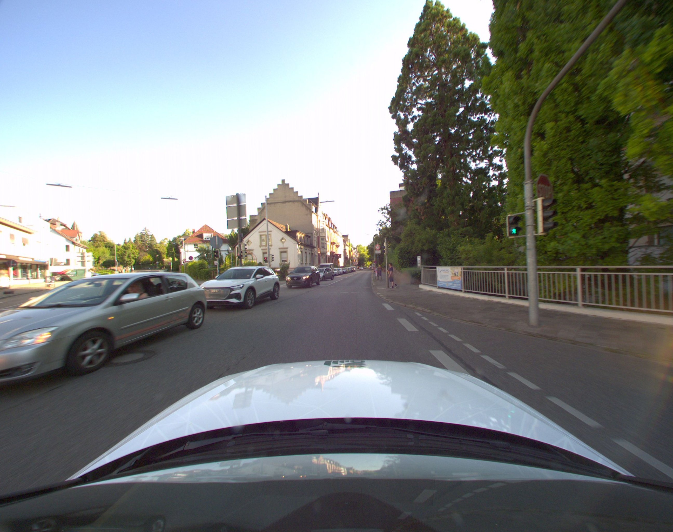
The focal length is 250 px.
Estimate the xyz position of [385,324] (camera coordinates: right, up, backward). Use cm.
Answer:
(120, -158, -678)

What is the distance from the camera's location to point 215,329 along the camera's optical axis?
20.2 ft

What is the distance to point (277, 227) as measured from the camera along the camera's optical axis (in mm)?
41962

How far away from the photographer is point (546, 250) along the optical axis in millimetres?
8297

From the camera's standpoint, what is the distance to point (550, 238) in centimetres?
786

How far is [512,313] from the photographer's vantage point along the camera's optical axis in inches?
295

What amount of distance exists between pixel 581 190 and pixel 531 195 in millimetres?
2183

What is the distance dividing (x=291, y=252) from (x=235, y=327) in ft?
118

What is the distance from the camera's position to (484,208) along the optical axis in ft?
78.5

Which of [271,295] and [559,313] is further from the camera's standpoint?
[271,295]

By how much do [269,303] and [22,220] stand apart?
47.8 metres

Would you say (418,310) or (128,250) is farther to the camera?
(128,250)

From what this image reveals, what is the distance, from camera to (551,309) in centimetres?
754

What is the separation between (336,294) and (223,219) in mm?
10634

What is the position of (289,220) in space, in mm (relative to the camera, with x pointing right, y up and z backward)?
(-11135, 9319, -53899)

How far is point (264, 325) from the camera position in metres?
6.62

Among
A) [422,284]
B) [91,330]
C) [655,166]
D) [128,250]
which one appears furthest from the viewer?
[128,250]

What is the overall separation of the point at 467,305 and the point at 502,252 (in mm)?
5421

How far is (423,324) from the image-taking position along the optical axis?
6713mm

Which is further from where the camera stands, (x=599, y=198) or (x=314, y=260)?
(x=314, y=260)

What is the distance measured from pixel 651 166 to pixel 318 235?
2132 inches

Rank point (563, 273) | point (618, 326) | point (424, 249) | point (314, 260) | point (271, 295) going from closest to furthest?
point (618, 326) < point (563, 273) < point (271, 295) < point (424, 249) < point (314, 260)

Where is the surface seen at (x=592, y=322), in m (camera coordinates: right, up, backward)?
(6.11, -1.40, -6.11)
